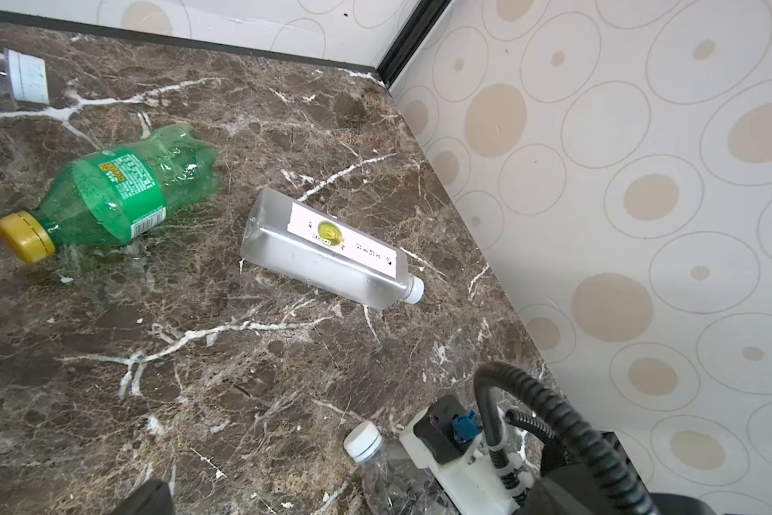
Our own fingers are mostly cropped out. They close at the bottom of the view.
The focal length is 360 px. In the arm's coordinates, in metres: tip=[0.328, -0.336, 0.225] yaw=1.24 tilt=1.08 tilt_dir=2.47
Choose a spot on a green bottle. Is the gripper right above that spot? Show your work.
Green bottle: pixel (118, 190)
Spot straight below the gripper: (182, 514)
Error right in the picture ~ -0.093 m
Error up in the picture ~ 0.188 m
Picture right, in the arm's axes = (cos(yaw), sin(yaw)) = (cos(1.24), sin(1.24)) = (0.325, 0.946)
Picture up, in the arm's axes = (-sin(yaw), cos(yaw)) = (-0.946, 0.325)
Move = error right * picture right + error up * picture up = -0.093 * (0.325, 0.946) + 0.188 * (-0.946, 0.325) = (-0.208, -0.027) m
New position = tip + move = (0.328, -0.336) + (-0.208, -0.027) = (0.120, -0.363) m
Distance to move = sqrt((-0.208)**2 + (-0.027)**2) = 0.210 m
Lined up (within 0.02 m)? 0.210 >= 0.02, so no
